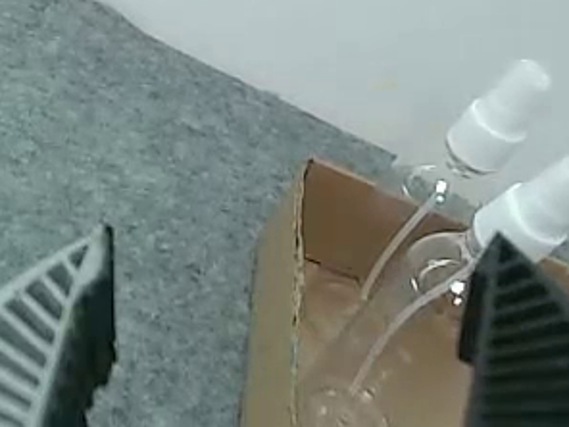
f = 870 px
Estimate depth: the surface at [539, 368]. 10.3 cm from the camera.
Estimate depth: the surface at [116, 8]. 49.3 cm from the camera.
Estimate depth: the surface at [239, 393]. 34.2 cm from the camera.
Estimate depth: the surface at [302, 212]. 39.1 cm from the camera.
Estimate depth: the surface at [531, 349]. 10.6 cm from the camera.
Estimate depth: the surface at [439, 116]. 51.0 cm from the camera.
